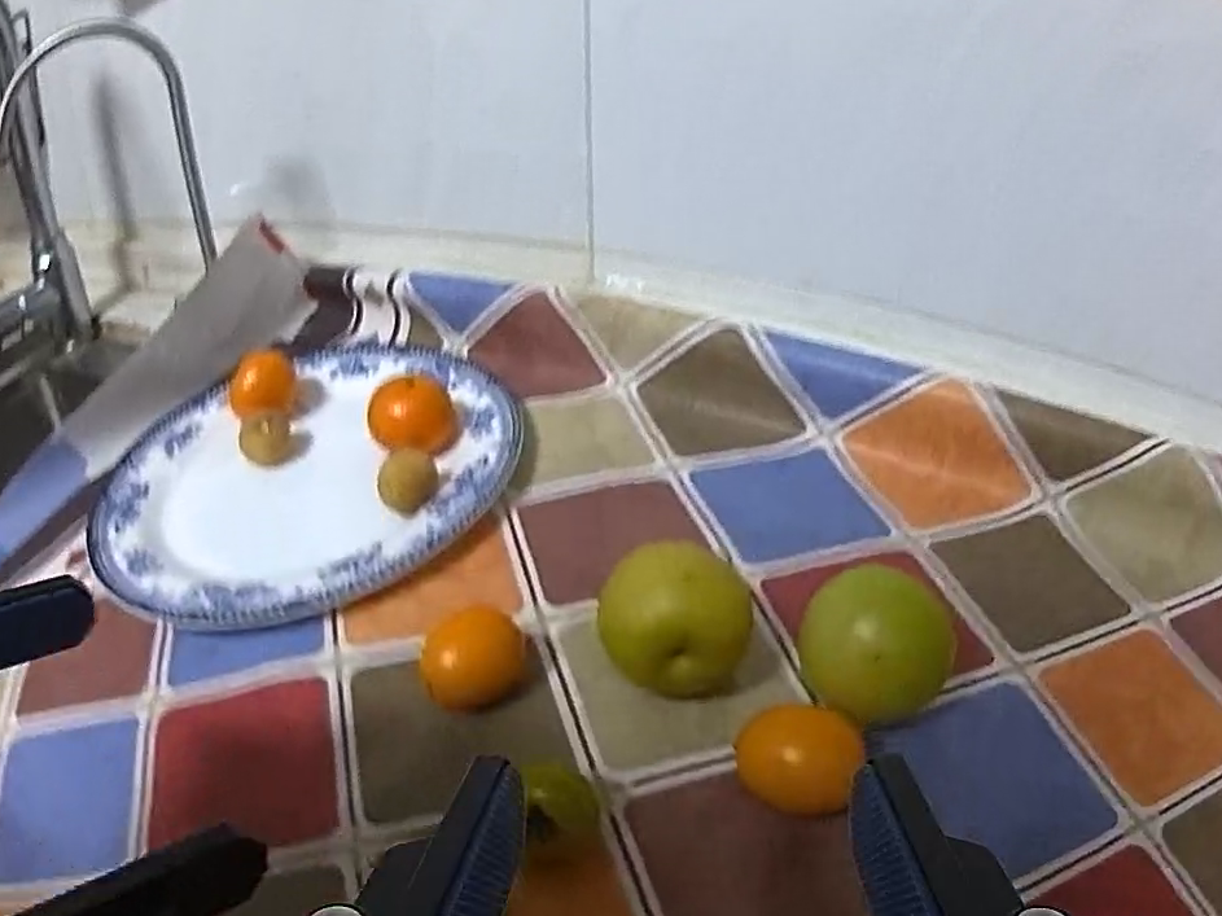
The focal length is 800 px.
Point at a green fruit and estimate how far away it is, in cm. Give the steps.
Pixel: (872, 639)
Edges: (807, 607), (945, 682)
Size in pixels = √((945 - 807)² + (682 - 607)²) = 157 px
Real size ≈ 4.9 cm
Distance = focal length × real size / size in pixels = 800 × 4.9 / 157 = 25.0 cm
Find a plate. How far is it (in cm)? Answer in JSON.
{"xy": [204, 539], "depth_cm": 31.3}
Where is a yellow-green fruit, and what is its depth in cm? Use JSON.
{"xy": [563, 809], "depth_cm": 20.2}
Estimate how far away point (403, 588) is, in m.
0.295
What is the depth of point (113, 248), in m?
0.572
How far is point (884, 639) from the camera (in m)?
0.230
